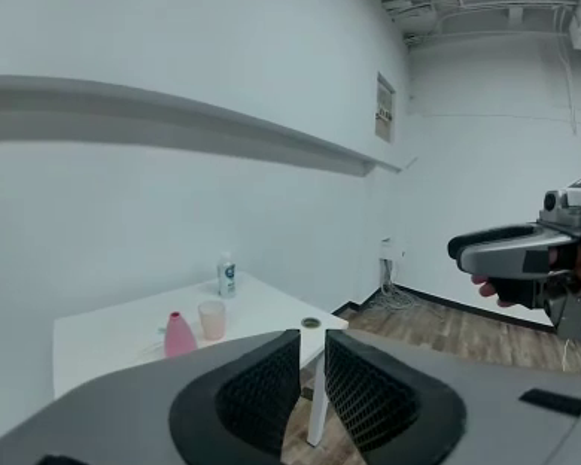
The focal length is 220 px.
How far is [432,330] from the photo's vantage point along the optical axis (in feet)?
5.953

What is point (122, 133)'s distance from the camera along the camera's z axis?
0.675 meters

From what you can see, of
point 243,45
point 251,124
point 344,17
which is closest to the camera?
point 243,45

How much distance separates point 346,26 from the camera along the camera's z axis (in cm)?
118.8

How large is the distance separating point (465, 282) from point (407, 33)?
296.8cm

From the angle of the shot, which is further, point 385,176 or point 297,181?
point 385,176

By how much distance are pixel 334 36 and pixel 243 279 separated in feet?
5.109

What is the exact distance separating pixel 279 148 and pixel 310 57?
54.6 centimetres

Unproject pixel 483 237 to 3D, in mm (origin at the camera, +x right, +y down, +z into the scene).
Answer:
(213, 8, 198)

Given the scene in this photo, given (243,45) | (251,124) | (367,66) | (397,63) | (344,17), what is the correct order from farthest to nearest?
(397,63) > (367,66) > (344,17) > (251,124) > (243,45)

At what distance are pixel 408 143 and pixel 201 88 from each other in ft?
7.871

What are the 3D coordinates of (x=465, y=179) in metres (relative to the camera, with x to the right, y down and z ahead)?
(1.847, -0.553, 1.933)

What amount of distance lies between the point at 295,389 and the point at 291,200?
4.212 ft

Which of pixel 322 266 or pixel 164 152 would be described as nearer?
pixel 164 152

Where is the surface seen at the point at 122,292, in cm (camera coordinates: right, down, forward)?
(-65.4, 23.8, 76.9)

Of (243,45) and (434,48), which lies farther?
(434,48)

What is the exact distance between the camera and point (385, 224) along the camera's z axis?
2.394 metres

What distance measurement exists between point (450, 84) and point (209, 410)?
3.063m

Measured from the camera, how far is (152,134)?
75.1 cm

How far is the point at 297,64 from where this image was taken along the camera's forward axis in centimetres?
97.9

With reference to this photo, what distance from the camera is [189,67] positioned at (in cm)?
64.4

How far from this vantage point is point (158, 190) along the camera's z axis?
814mm

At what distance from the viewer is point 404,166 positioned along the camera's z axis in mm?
2368
